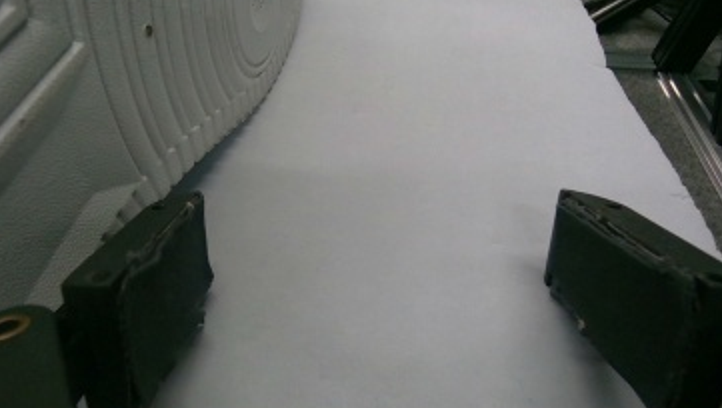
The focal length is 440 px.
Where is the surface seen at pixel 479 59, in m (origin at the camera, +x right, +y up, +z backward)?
(0.043, 0.053, -0.159)

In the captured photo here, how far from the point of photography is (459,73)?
0.154 metres

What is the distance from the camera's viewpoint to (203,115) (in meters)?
0.110

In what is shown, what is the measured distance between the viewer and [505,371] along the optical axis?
9.4cm

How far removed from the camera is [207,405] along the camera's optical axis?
3.48 inches

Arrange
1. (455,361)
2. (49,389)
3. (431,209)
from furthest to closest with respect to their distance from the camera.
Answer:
(431,209) > (455,361) > (49,389)

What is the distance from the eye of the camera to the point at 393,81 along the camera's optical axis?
15.2 cm

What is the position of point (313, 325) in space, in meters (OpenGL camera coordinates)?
(-0.011, -0.027, -0.099)

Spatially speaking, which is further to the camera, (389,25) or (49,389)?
(389,25)

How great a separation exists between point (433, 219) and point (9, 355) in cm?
9.2

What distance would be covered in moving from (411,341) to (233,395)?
3.9 cm

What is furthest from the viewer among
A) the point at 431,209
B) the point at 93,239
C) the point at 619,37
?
the point at 619,37

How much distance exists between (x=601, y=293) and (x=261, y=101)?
4.40 inches

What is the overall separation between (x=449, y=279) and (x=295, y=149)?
0.196ft

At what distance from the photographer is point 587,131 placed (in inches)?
5.35

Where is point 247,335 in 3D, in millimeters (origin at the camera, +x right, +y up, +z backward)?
(-26, -29, -97)

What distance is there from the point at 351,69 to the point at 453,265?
0.273 feet

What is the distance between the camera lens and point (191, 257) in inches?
3.10

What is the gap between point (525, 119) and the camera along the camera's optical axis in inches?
5.50

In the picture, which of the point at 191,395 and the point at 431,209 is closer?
the point at 191,395

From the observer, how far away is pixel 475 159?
5.09 inches

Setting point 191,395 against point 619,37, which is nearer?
point 191,395

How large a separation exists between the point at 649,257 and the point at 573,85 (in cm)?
9.8
